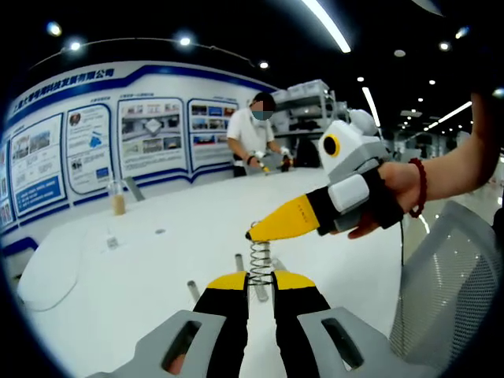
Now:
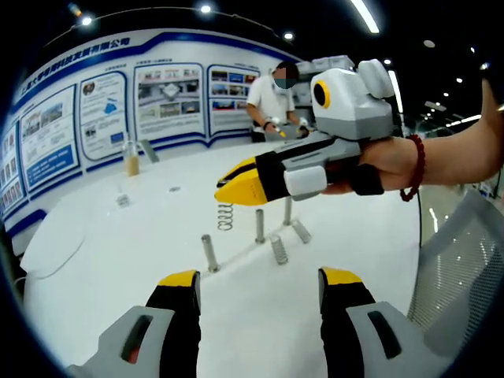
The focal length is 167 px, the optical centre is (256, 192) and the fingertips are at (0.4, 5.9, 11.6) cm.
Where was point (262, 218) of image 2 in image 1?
[241, 262]
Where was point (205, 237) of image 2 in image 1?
[191, 283]
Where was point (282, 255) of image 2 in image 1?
[263, 293]
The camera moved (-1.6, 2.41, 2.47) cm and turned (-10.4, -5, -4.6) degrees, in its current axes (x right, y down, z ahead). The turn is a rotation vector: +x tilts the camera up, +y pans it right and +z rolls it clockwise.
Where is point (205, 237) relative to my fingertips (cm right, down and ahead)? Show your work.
Match in image 1: (191, 283)
Lens distortion: too large to triangulate
Depth ≈ 18.6 cm
Right of the camera ≈ -5.9 cm
Down from the camera ≈ 5.2 cm
From the fingertips = (right, down, depth) - fingertips = (-5.9, 5.2, 18.6) - (0.4, 5.9, 11.6) = (-6.3, -0.7, 7.0) cm
Between the fingers? no
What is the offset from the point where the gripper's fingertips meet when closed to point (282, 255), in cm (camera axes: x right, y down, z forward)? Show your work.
Match in image 1: (263, 293)
Lens distortion: too large to triangulate
Depth ≈ 22.6 cm
Right of the camera ≈ 3.8 cm
Down from the camera ≈ 8.9 cm
From the fingertips = (right, down, depth) - fingertips = (3.8, 8.9, 22.6) - (0.4, 5.9, 11.6) = (3.4, 3.0, 11.0) cm
Between the fingers? no
